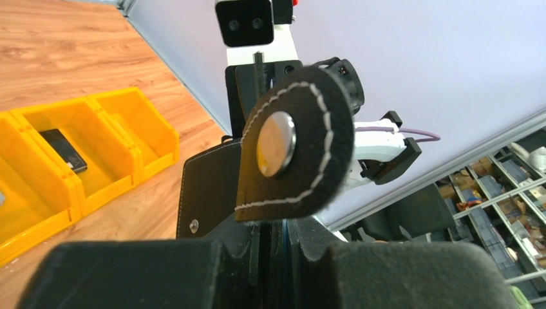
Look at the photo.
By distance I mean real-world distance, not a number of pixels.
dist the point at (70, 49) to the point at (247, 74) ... 63.9 centimeters
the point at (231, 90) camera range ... 22.0 centimeters
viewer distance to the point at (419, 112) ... 77.7 centimeters
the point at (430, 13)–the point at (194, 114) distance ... 67.8 centimeters
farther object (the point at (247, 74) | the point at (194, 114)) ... the point at (194, 114)
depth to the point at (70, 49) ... 62.4 centimeters
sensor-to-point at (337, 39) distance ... 76.2 centimeters
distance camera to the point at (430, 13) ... 67.7 centimeters
